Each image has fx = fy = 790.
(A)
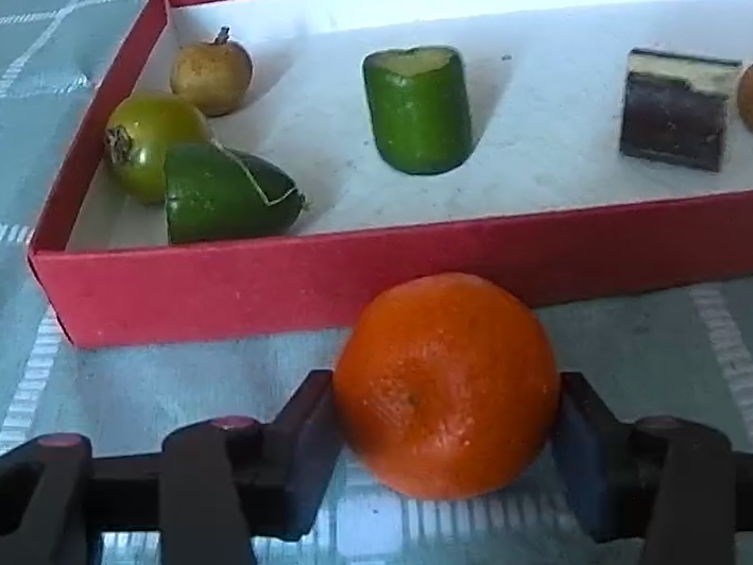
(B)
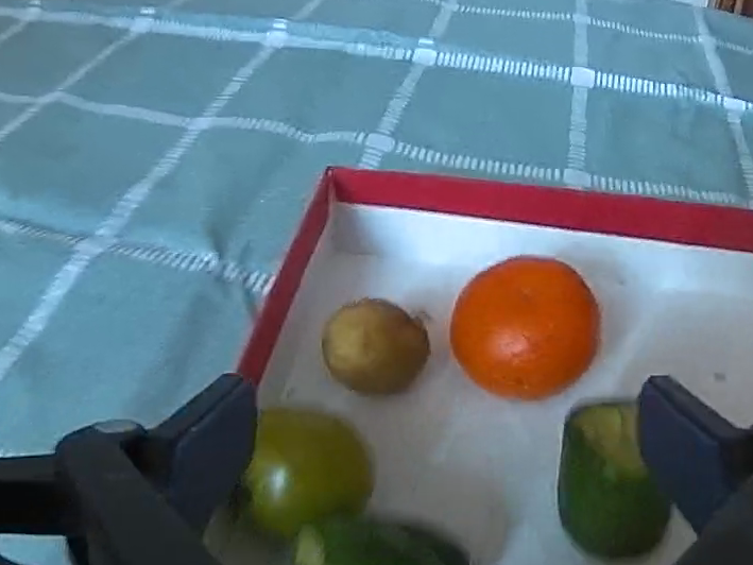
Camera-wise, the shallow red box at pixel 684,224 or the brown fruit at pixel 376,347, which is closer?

the brown fruit

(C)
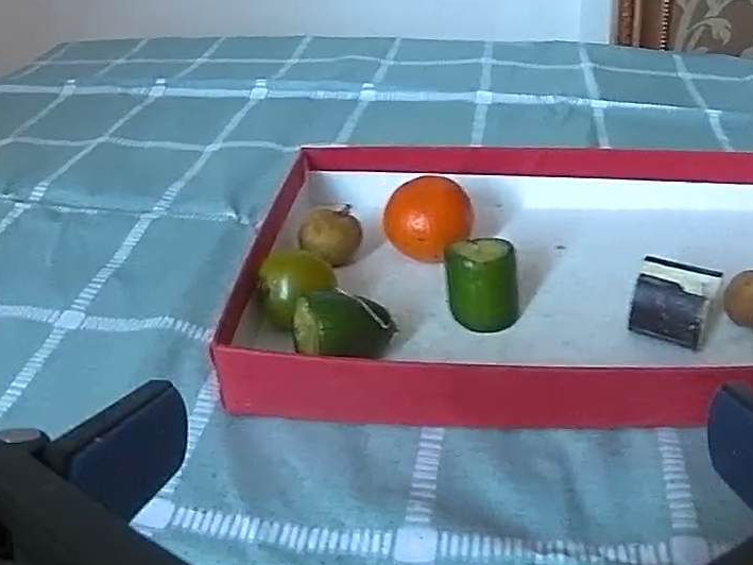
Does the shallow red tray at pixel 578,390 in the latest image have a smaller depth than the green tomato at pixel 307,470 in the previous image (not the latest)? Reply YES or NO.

NO

